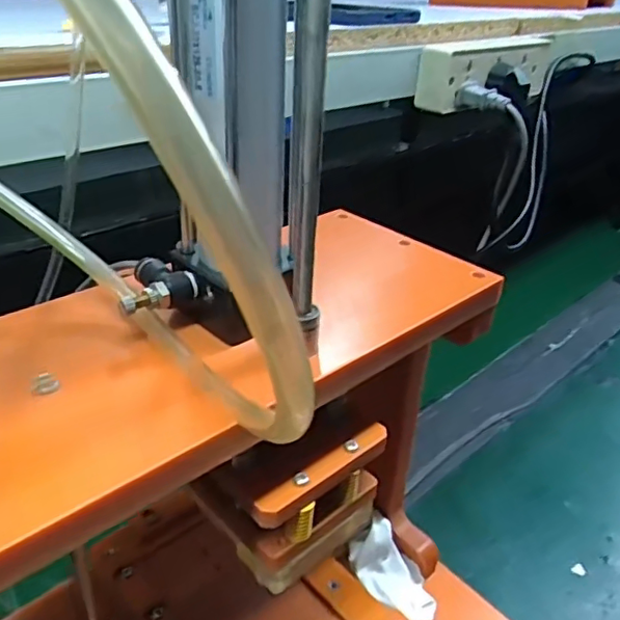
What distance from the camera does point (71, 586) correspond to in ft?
1.254

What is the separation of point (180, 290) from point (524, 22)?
1.652 ft

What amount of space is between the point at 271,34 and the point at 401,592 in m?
0.360

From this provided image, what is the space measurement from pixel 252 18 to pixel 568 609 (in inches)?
23.06

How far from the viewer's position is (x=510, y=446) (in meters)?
0.723

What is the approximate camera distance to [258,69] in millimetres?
207

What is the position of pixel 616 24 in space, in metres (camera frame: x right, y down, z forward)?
(0.384, -0.359, 0.745)

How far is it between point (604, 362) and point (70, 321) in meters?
0.849

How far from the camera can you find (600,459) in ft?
2.405

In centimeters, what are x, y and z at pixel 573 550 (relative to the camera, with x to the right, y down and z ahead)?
(26.4, 24.0, 62.4)

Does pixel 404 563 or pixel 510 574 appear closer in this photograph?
pixel 404 563

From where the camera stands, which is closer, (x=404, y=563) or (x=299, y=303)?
(x=299, y=303)

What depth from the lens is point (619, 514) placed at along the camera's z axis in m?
0.659

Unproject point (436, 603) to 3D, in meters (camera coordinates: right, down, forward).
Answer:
(0.084, 0.195, 0.414)

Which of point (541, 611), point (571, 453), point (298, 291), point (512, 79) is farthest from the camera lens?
point (571, 453)

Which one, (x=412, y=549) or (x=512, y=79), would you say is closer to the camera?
(x=412, y=549)

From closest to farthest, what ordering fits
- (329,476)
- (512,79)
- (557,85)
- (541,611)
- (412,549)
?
(329,476) < (412,549) < (512,79) < (541,611) < (557,85)

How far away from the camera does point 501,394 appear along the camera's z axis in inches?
35.07

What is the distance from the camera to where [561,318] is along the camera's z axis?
3.226 feet

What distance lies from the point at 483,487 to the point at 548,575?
10.2cm

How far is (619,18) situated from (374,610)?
2.417 feet

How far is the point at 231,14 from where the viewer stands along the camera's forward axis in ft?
0.627

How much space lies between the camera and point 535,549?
0.627 meters
